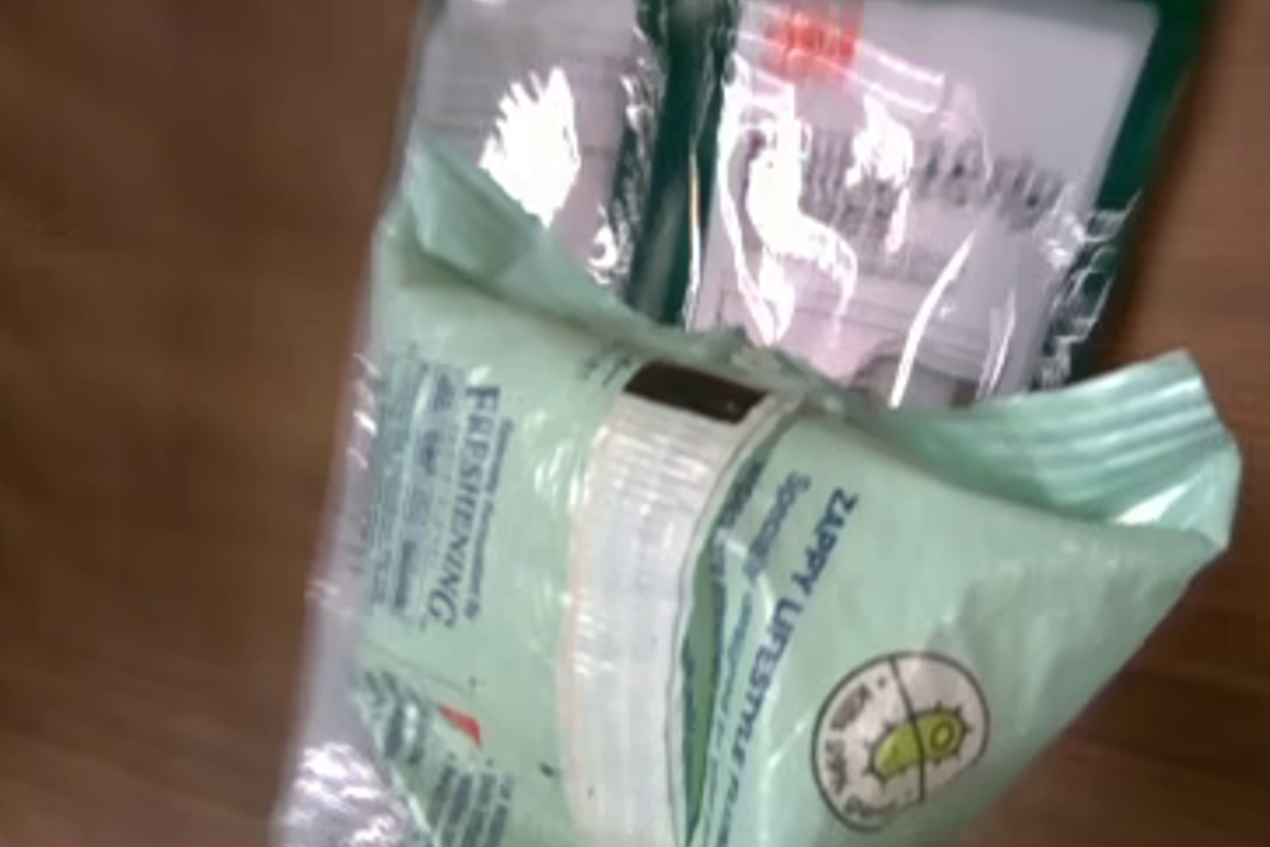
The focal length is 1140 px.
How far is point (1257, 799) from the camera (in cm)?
16.5
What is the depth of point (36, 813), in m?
0.32
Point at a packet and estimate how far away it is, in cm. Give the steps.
Position in the image: (949, 82)
Edges: (709, 148), (1145, 181)
Span in pixels = sqrt((1145 - 709)**2 + (181 - 148)**2) = 437 px
True span ~ 6.6 cm
Distance from the camera = focal length * true span / span in pixels = 1140 * 6.6 / 437 = 17.2 cm
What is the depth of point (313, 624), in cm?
25.3
